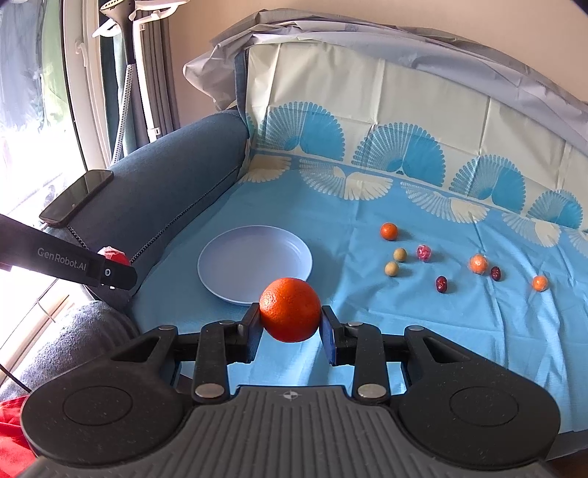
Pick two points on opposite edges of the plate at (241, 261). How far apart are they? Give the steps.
Actual size ≈ 19.5 cm
Edge pixels: (203, 283), (301, 239)
Apparent size = sqrt((301 - 203)^2 + (283 - 239)^2) = 107 px
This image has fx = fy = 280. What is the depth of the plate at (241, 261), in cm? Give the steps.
Distance = focal length * actual size / apparent size = 280 * 19.5 / 107 = 51.0 cm
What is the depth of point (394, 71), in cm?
60.3
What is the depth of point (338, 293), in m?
0.45
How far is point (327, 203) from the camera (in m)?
0.66
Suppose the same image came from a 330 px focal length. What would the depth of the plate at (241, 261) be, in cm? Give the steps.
Distance = focal length * actual size / apparent size = 330 * 19.5 / 107 = 60.1 cm
